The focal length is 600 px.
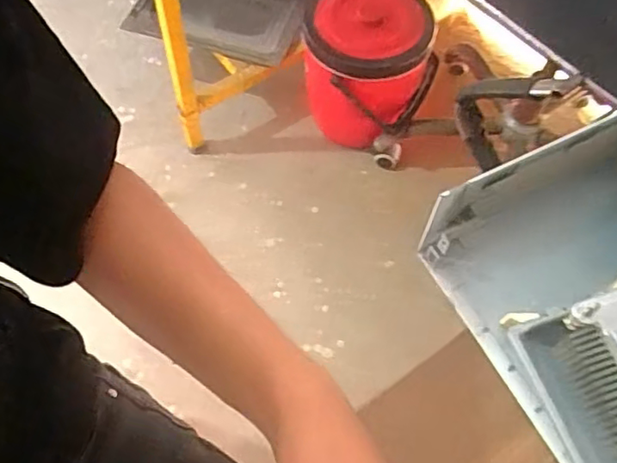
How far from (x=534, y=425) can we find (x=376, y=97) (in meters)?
0.875

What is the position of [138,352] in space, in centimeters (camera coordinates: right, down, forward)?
(-23.6, 16.6, 83.6)

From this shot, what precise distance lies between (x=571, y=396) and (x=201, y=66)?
1.144 meters

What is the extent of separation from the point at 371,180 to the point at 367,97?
0.190 m

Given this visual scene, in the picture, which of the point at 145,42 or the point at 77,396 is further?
the point at 145,42

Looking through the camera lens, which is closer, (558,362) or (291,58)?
(558,362)

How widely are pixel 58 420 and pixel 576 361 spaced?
33.9 centimetres

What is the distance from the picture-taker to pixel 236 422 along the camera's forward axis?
0.815 metres

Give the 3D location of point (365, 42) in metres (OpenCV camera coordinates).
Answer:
(0.104, -0.349, 1.087)

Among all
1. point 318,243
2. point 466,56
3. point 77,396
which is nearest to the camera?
point 77,396

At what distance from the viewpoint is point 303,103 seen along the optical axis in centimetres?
128.7

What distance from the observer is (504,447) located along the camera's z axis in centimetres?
31.9

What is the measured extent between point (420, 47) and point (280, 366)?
3.033 ft

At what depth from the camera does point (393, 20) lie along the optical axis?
1087mm

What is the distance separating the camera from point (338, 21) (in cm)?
110.8

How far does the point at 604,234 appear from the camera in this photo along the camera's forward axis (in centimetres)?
38.0

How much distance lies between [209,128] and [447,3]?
0.689m

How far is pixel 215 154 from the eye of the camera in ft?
4.163

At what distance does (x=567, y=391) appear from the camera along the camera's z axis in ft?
1.047

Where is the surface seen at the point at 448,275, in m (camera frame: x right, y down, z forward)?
(0.084, 0.026, 0.362)

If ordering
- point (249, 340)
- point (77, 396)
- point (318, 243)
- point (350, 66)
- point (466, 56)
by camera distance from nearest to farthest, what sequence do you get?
point (249, 340) → point (77, 396) → point (350, 66) → point (318, 243) → point (466, 56)

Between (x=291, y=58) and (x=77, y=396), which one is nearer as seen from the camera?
(x=77, y=396)

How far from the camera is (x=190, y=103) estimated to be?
44.35 inches
